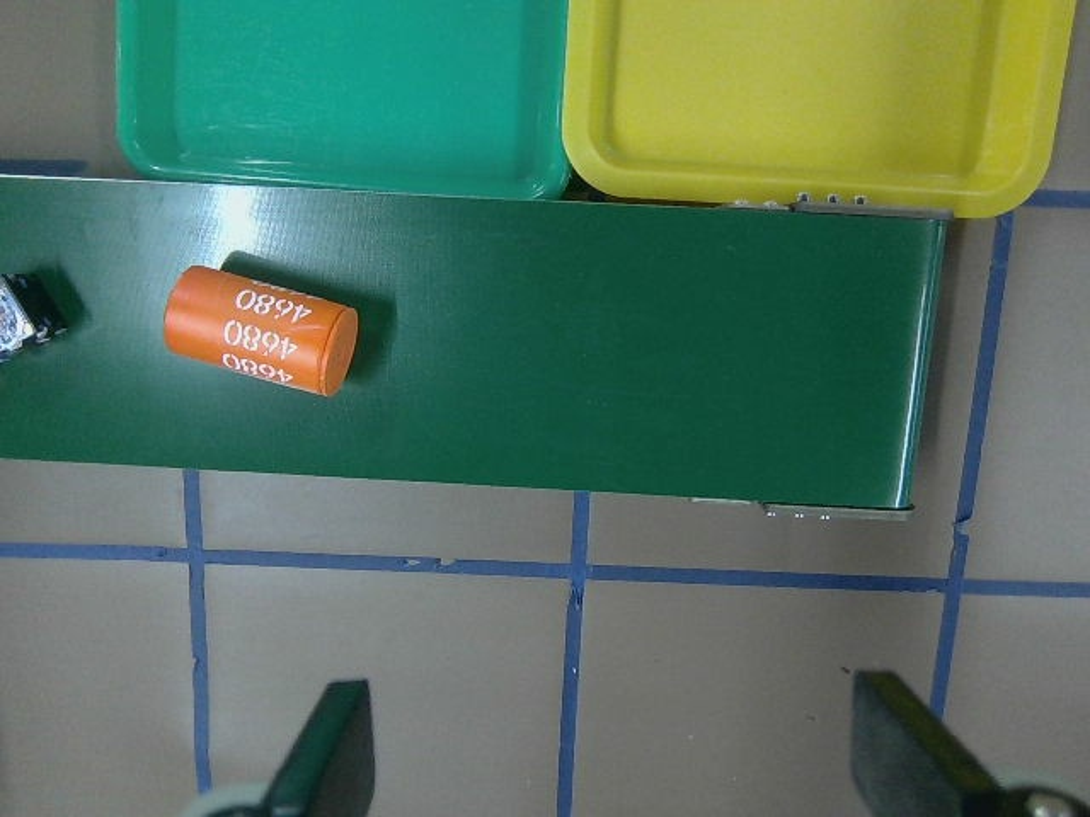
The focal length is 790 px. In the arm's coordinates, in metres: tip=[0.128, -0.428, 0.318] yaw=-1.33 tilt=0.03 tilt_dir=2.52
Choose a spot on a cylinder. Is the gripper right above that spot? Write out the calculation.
Cylinder: pixel (251, 327)
Where the gripper would land: (583, 454)
Error right in the image ≈ -0.161 m
Error up in the image ≈ 0.070 m
Image right, in the arm's axes = (cos(yaw), sin(yaw)) = (cos(-1.33), sin(-1.33)) = (0.238, -0.971)
Image up, in the arm's axes = (-sin(yaw), cos(yaw)) = (0.971, 0.238)
Move = error right · image right + error up · image up = -0.161 · (0.238, -0.971) + 0.070 · (0.971, 0.238) = (0.030, 0.173) m
Target = tip + move = (0.128, -0.428) + (0.030, 0.173) = (0.158, -0.255) m
Length of the move = √(0.030² + 0.173²) = 0.176 m
Lined up (within 0.02 m)? 0.176 ≥ 0.02, so no
